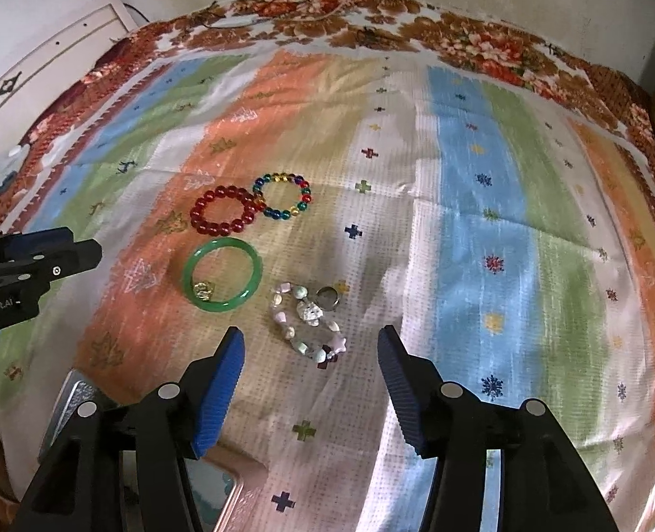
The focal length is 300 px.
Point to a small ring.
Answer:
(329,296)

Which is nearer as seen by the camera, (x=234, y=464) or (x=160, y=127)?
(x=234, y=464)

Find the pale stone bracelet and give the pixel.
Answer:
[310, 321]

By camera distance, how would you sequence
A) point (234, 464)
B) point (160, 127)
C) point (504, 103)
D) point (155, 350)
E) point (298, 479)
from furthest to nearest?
1. point (504, 103)
2. point (160, 127)
3. point (155, 350)
4. point (298, 479)
5. point (234, 464)

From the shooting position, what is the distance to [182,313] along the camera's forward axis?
23.7 cm

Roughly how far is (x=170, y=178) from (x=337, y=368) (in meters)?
0.300

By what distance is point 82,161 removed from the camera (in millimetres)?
366

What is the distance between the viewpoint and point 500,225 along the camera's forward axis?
278 millimetres

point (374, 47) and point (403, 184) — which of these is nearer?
point (403, 184)

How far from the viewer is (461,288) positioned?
0.245 metres

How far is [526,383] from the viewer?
7.84 inches

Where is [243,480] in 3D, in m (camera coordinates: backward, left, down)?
(-0.120, 0.042, 0.111)

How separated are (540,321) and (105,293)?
0.432 metres

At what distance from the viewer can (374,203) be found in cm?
29.1

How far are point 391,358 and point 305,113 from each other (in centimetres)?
38.3

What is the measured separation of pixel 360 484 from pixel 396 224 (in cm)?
22.5

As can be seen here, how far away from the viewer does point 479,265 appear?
256 mm

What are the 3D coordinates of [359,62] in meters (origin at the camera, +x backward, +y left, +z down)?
(-0.480, -0.067, -0.398)

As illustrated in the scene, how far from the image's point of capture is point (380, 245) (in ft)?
0.878
